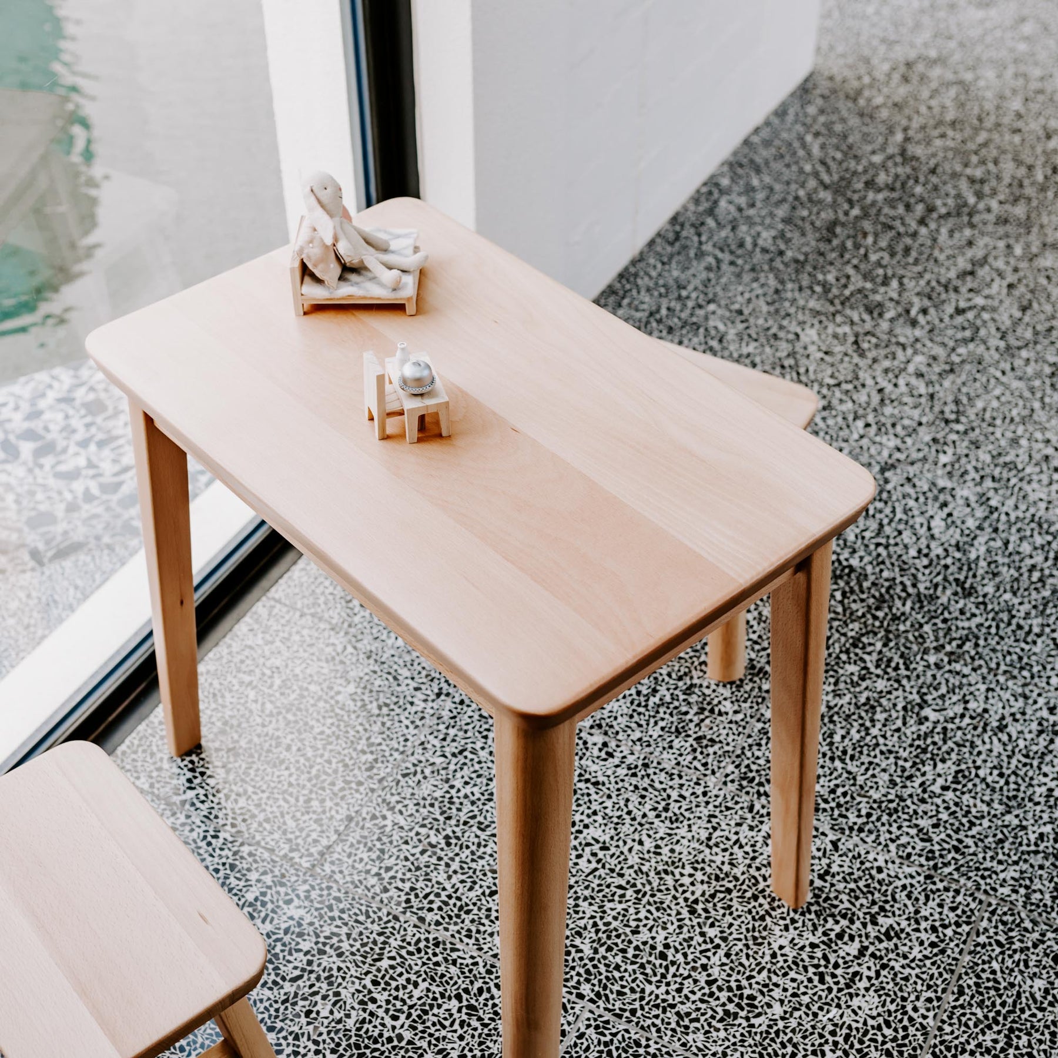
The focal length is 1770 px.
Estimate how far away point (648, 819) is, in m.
2.13
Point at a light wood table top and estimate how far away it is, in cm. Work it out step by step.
Location: (522, 474)
Edge pixels: (99, 331), (792, 564)
Size in pixels = √((792 − 99)² + (564 − 331)²) = 731 px
Real size ≈ 68.0 cm
Depth = focal length × real size / size in pixels = 1770 × 68.0 / 731 = 164.7 cm
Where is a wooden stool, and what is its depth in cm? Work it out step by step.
Location: (792, 412)
Edge pixels: (728, 682), (756, 374)
Size in pixels = √((756 − 728)² + (682 − 374)²) = 309 px
Real size ≈ 36.2 cm
Depth = focal length × real size / size in pixels = 1770 × 36.2 / 309 = 207.4 cm
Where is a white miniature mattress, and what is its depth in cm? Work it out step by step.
Location: (365, 277)
Edge pixels: (306, 296), (414, 252)
Size in pixels = √((414 − 306)² + (296 − 252)²) = 117 px
Real size ≈ 11.8 cm
Depth = focal length × real size / size in pixels = 1770 × 11.8 / 117 = 178.5 cm
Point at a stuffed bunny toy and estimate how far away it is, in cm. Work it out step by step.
Location: (344, 239)
Edge pixels: (301, 190), (399, 285)
Size in pixels = √((399 − 301)² + (285 − 190)²) = 136 px
Real size ≈ 13.6 cm
Depth = focal length × real size / size in pixels = 1770 × 13.6 / 136 = 177.0 cm
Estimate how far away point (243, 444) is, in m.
1.66
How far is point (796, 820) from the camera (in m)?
1.96
